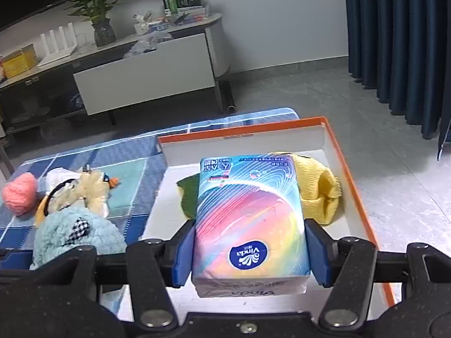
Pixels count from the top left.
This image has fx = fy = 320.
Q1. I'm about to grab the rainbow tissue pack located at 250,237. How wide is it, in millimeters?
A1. Looks like 44 mm.

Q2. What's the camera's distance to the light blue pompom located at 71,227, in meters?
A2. 0.154 m from the camera.

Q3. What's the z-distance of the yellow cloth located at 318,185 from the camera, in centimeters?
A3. The yellow cloth located at 318,185 sits about 30.2 cm away.

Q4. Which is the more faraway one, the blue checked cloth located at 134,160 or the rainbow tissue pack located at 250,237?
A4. The blue checked cloth is the farther one.

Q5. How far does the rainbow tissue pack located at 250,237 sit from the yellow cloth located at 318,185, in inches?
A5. I'd say 7.5 in.

